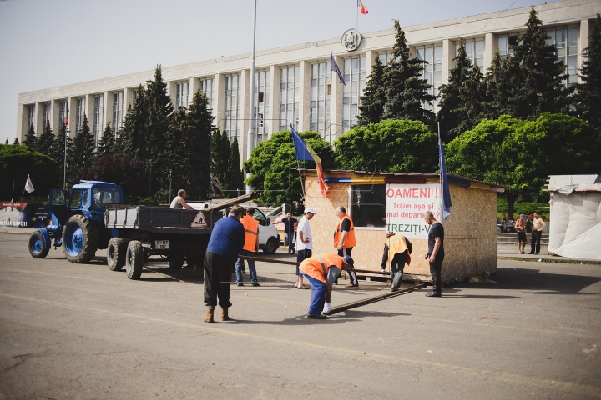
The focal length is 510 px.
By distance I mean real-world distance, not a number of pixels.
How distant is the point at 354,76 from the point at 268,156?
2759 centimetres

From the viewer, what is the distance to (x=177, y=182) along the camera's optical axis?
60500mm

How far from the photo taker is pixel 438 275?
1145 centimetres

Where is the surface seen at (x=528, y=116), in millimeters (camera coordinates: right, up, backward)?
(19245, 7072, -42812)

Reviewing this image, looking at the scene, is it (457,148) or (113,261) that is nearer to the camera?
(113,261)

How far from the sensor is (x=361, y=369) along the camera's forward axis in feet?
18.5

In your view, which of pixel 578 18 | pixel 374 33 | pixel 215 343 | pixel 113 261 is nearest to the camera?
pixel 215 343

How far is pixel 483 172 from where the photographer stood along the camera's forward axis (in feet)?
130

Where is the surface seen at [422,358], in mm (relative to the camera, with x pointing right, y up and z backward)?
(1483, -1929, -6160)

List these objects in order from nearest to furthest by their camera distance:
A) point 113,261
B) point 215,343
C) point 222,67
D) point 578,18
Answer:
point 215,343
point 113,261
point 578,18
point 222,67

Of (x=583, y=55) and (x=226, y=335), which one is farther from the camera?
(x=583, y=55)

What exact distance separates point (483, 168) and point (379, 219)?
28.6 meters

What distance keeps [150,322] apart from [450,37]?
62600mm

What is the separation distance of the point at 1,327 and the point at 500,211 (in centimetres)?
4291

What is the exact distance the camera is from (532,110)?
43375 millimetres

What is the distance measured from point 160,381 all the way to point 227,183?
6153 centimetres

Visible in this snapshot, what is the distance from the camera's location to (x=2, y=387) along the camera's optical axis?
15.7 ft

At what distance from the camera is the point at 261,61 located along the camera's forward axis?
7706 centimetres

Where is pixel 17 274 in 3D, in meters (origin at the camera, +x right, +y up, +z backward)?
(-7.38, -1.94, -13.22)

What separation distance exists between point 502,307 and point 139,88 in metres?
60.9

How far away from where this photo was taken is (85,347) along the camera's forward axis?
6254 millimetres

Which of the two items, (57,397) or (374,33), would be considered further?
(374,33)

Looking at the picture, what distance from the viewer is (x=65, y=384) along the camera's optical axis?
194 inches
